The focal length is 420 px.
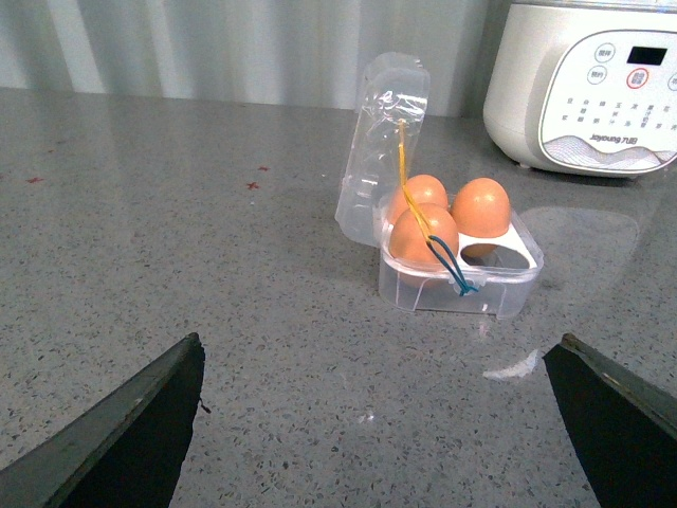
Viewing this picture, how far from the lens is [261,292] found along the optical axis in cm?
27.3

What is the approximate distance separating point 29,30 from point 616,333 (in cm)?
87.3

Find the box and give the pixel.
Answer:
[508, 291]

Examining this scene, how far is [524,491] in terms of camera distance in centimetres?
17.3

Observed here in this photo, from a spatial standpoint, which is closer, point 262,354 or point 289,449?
point 289,449

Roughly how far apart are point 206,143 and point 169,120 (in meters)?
0.12

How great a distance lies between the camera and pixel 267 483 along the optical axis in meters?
0.17

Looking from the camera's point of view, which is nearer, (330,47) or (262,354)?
(262,354)

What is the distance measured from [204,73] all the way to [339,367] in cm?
62.8

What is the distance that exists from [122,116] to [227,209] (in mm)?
351

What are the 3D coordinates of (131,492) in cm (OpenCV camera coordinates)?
(-3.5, 4.0, 7.2)

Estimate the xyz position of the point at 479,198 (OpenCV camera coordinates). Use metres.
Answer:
(0.098, -0.043, 0.289)

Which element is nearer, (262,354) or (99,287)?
(262,354)

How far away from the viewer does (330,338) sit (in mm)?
242

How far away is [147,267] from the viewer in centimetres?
29.0

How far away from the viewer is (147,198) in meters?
0.38

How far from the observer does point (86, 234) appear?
0.32 meters

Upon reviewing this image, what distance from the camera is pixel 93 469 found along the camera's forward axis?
0.06 metres
